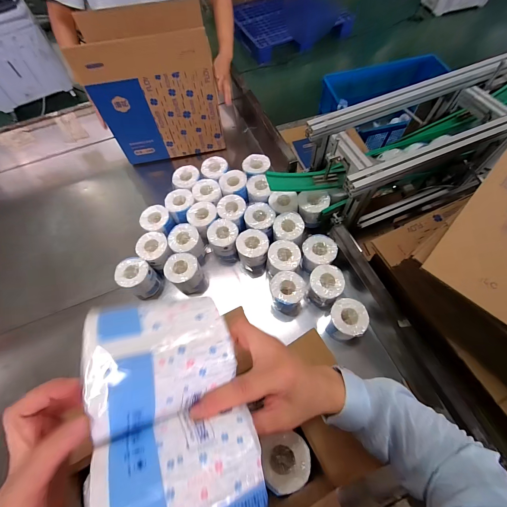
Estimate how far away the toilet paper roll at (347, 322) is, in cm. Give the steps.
Edge pixels: (327, 325), (368, 325)
Physical span ≈ 11.3 cm
Span in pixels = 368 - 327 = 41 px
Focal length ≈ 260 px
Depth = focal length × physical span / span in pixels = 260 × 11.3 / 41 = 71.7 cm
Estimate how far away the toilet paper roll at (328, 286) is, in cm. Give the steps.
Edge pixels: (325, 264), (325, 308)
Physical span ≈ 12.7 cm
Span in pixels = 308 - 264 = 44 px
Depth = focal length × physical span / span in pixels = 260 × 12.7 / 44 = 75.0 cm
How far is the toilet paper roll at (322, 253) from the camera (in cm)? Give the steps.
Edge pixels: (310, 236), (310, 272)
Physical span ≈ 11.3 cm
Span in pixels = 272 - 236 = 36 px
Depth = focal length × physical span / span in pixels = 260 × 11.3 / 36 = 81.6 cm
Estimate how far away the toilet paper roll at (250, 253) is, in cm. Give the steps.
Edge pixels: (252, 229), (252, 276)
Physical span ≈ 15.0 cm
Span in pixels = 276 - 229 = 47 px
Depth = focal length × physical span / span in pixels = 260 × 15.0 / 47 = 83.0 cm
